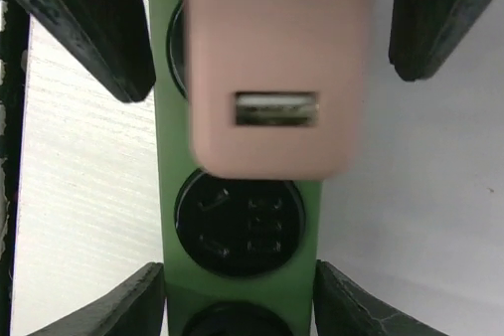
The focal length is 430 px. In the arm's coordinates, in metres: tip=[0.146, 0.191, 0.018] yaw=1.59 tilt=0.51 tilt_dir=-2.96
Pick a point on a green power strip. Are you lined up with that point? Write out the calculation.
Green power strip: at (276, 289)
Going straight down, the gripper lands at: (236, 269)
Error right in the picture ≈ 0.014 m
Error up in the picture ≈ 0.003 m
Picture right, in the arm's axes = (cos(yaw), sin(yaw)) = (cos(1.59), sin(1.59)) = (-0.019, 1.000)
Picture up, in the arm's axes = (-sin(yaw), cos(yaw)) = (-1.000, -0.019)
Move = error right × picture right + error up × picture up = 0.014 × (-0.019, 1.000) + 0.003 × (-1.000, -0.019) = (-0.003, 0.014) m
Goal = tip + move = (0.146, 0.191) + (-0.003, 0.014) = (0.143, 0.205) m
Distance to move = √((-0.003)² + 0.014²) = 0.014 m
Lined up (within 0.02 m)? 0.014 < 0.02, so yes
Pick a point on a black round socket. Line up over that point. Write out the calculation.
Black round socket: at (239, 220)
Going straight down, the gripper lands at: (236, 269)
Error right in the picture ≈ 0.002 m
Error up in the picture ≈ 0.026 m
Picture right, in the arm's axes = (cos(yaw), sin(yaw)) = (cos(1.59), sin(1.59)) = (-0.019, 1.000)
Picture up, in the arm's axes = (-sin(yaw), cos(yaw)) = (-1.000, -0.019)
Move = error right × picture right + error up × picture up = 0.002 × (-0.019, 1.000) + 0.026 × (-1.000, -0.019) = (-0.026, 0.002) m
Goal = tip + move = (0.146, 0.191) + (-0.026, 0.002) = (0.120, 0.193) m
Distance to move = √((-0.026)² + 0.002²) = 0.026 m
Lined up before the move (within 0.02 m)? 0.026 ≥ 0.02, so no
